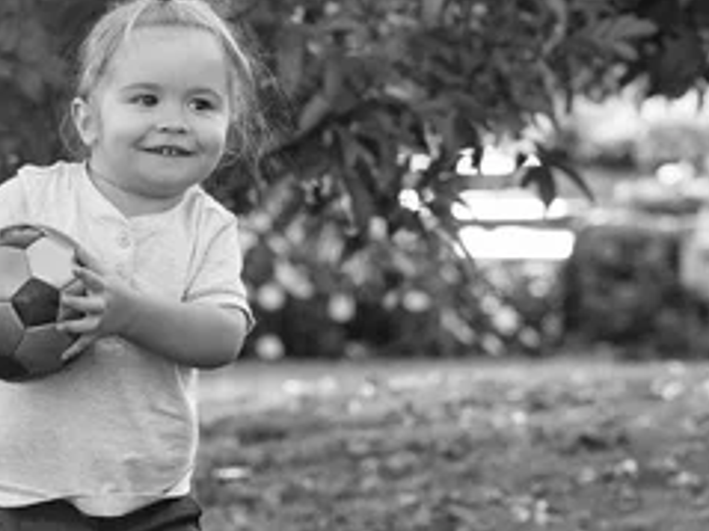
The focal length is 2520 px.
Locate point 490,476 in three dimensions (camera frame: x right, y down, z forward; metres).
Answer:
(0.41, 0.63, 7.61)

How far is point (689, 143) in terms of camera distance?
15.9 metres

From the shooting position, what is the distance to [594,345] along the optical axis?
1303 centimetres

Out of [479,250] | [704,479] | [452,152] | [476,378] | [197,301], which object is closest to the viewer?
[197,301]

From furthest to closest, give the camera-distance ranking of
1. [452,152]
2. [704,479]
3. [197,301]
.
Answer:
1. [704,479]
2. [452,152]
3. [197,301]

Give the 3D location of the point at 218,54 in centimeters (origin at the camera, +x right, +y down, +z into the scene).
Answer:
(-22, -34, 403)

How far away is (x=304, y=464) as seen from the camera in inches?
315

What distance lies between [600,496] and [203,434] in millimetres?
1811

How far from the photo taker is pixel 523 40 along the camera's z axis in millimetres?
6401

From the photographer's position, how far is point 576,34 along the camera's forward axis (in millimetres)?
6505

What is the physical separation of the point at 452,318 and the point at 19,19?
707 cm

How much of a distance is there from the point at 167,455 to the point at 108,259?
0.33 meters

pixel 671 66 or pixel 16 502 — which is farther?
pixel 671 66

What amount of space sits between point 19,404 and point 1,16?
6.97 feet

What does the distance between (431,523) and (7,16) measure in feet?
6.32

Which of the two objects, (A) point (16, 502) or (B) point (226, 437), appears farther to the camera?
(B) point (226, 437)

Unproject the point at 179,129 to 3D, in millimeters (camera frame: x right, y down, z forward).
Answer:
(-277, -216, 3982)

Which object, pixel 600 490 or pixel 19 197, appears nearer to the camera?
pixel 19 197

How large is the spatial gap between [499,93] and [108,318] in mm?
2652

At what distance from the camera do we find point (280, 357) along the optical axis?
1301cm

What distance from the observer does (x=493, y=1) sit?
6.41 meters

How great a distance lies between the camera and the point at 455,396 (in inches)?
369

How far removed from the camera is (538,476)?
7.59 metres
